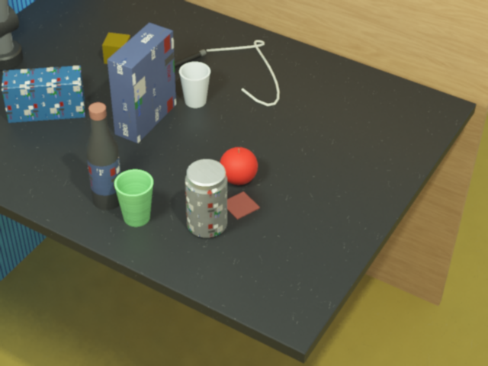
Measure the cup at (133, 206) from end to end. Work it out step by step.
Actual span ~ 10.6 cm
Endpoints: (133, 170), (133, 226)
Span in pixels = 226 - 170 = 56 px
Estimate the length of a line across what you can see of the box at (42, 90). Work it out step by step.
Actual span ~ 11.0 cm
Endpoints: (41, 68), (44, 119)
Span in pixels = sqrt((44 - 41)**2 + (119 - 68)**2) = 51 px
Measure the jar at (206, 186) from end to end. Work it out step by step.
Actual span ~ 15.1 cm
Endpoints: (206, 159), (206, 237)
Span in pixels = 237 - 159 = 78 px
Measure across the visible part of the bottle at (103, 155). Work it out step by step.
Actual span ~ 5.8 cm
Endpoints: (87, 158), (118, 154)
Span in pixels = sqrt((118 - 87)**2 + (158 - 154)**2) = 31 px
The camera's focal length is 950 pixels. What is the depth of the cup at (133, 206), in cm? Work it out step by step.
Distance = focal length * actual span / span in pixels = 950 * 10.6 / 56 = 179.8 cm
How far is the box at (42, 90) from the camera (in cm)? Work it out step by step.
Distance = focal length * actual span / span in pixels = 950 * 11.0 / 51 = 204.9 cm
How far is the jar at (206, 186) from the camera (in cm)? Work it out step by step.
Distance = focal length * actual span / span in pixels = 950 * 15.1 / 78 = 183.9 cm
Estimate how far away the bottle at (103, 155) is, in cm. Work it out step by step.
Distance = focal length * actual span / span in pixels = 950 * 5.8 / 31 = 177.7 cm
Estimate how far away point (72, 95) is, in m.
2.014
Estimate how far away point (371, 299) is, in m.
2.692
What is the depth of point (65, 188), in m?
1.898
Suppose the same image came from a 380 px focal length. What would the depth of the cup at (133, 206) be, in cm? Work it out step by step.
Distance = focal length * actual span / span in pixels = 380 * 10.6 / 56 = 71.9 cm
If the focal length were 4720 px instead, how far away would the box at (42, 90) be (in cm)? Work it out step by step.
Distance = focal length * actual span / span in pixels = 4720 * 11.0 / 51 = 1018.0 cm
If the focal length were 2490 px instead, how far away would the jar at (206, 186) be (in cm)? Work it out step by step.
Distance = focal length * actual span / span in pixels = 2490 * 15.1 / 78 = 482.0 cm
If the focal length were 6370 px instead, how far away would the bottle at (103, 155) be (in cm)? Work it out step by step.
Distance = focal length * actual span / span in pixels = 6370 * 5.8 / 31 = 1191.8 cm
